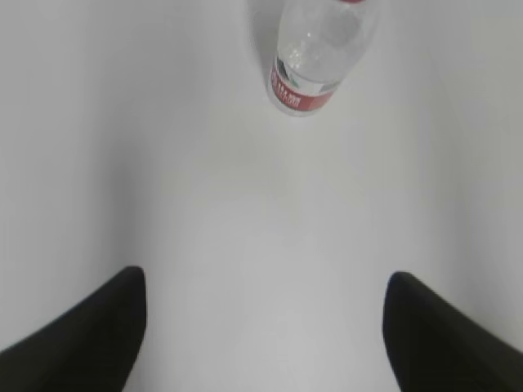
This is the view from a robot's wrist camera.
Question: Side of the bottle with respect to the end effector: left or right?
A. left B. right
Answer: B

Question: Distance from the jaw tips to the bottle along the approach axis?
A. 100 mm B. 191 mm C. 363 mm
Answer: B

